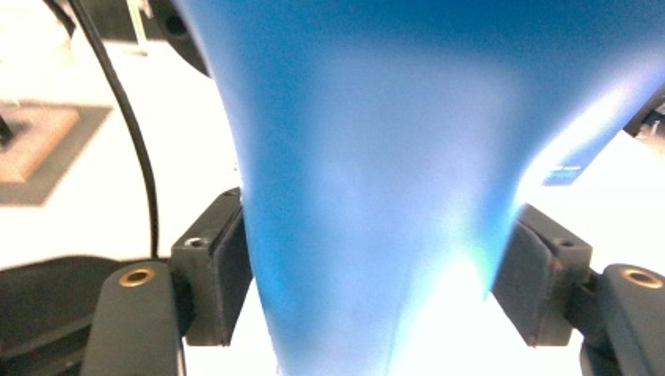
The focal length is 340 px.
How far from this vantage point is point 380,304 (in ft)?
0.244

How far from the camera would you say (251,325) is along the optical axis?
22.1 cm

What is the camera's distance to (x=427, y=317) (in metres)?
0.078

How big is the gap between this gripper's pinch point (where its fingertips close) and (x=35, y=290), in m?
0.360

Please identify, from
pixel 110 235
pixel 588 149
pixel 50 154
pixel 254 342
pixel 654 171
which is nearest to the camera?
pixel 254 342

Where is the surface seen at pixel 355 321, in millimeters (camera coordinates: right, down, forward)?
(5, 31, 77)

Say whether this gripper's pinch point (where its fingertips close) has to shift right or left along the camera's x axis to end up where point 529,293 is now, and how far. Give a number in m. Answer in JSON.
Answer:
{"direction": "right", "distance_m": 0.035}

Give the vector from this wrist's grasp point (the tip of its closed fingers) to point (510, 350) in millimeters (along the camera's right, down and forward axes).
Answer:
(111, 102, 114)

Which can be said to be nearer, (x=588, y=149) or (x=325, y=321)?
(x=325, y=321)

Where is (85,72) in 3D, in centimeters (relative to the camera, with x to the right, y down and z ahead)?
(-126.4, -59.0, 173.5)

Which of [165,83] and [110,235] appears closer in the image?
[110,235]

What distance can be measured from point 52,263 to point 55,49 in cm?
209.8

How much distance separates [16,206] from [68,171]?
0.188 metres

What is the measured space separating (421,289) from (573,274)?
0.030 metres

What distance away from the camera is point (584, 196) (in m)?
0.353

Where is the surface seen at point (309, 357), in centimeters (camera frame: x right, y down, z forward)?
(-0.6, 4.3, 8.6)

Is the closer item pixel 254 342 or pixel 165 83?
pixel 254 342

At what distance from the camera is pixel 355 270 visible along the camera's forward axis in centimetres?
6.9

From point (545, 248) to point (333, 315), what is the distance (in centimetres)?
4.7

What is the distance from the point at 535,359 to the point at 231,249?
0.780 ft

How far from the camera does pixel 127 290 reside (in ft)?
0.200

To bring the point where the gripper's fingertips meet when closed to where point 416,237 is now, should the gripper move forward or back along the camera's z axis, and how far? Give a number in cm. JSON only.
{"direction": "back", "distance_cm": 4.8}

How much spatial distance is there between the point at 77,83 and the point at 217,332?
2.058 meters

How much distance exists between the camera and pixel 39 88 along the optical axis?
157.8 centimetres

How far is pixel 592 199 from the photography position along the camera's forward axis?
0.351 m

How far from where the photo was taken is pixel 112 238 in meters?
1.026

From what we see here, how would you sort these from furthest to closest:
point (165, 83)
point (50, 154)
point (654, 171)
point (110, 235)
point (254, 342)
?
point (165, 83) > point (50, 154) > point (110, 235) > point (654, 171) > point (254, 342)
